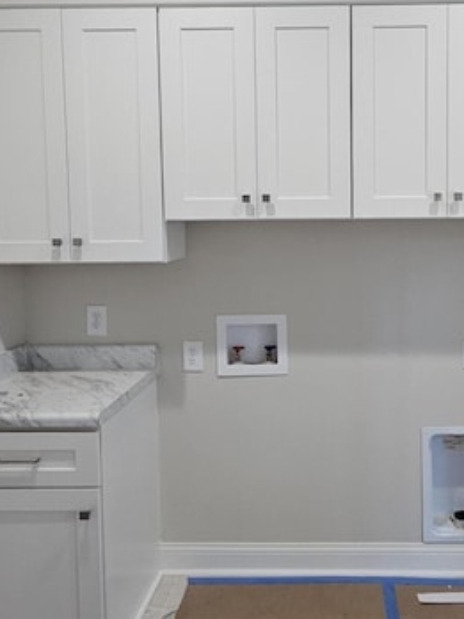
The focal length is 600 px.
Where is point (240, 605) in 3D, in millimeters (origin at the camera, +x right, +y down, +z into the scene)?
(68, 1180, 2603)

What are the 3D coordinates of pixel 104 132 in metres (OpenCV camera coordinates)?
(-0.46, -0.69, 2.32)

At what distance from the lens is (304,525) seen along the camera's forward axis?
2759 millimetres

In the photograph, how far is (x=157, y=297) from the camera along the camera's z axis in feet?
8.91

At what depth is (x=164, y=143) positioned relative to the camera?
90.2 inches

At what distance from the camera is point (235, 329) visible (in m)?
2.69

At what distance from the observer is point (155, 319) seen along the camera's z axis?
2730 mm

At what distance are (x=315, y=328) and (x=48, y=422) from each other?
3.62 ft

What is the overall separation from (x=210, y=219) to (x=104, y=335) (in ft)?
2.55

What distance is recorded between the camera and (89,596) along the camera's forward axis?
2252 millimetres

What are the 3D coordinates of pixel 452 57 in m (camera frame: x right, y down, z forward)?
(0.83, -0.95, 2.06)

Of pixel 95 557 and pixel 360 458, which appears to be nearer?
pixel 95 557

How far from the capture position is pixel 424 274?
250 centimetres

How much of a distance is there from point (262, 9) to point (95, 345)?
61.5 inches

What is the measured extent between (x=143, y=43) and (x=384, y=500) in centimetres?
214

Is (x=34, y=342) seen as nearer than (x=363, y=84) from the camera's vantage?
No

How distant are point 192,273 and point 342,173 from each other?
0.82 metres

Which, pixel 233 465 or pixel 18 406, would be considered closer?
pixel 18 406

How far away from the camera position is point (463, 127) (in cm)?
209

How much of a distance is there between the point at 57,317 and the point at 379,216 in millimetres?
1476

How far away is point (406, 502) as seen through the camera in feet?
8.72
